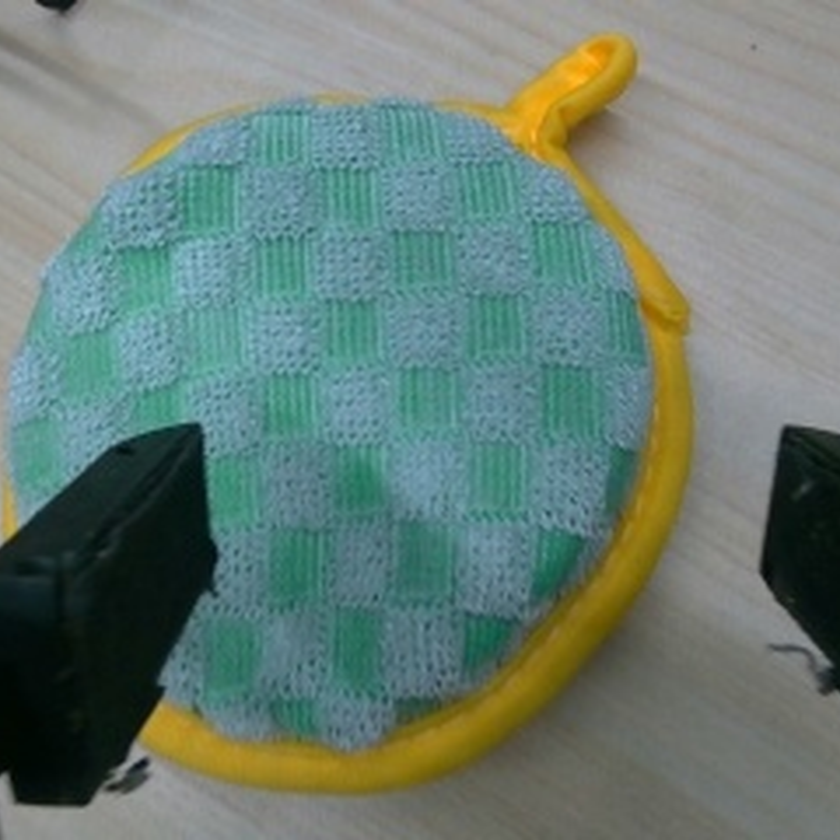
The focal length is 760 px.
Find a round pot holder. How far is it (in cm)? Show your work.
Position in the image: (348, 386)
Edges: (281, 102), (420, 777)
Size in pixels = sqrt((420 - 281)^2 + (777 - 102)^2) = 689 px
True size ≈ 10.8 cm
Depth = focal length * true size / size in pixels = 760 * 10.8 / 689 = 11.9 cm
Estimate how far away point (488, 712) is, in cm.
11.5
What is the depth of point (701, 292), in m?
0.148
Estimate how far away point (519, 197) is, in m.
0.120
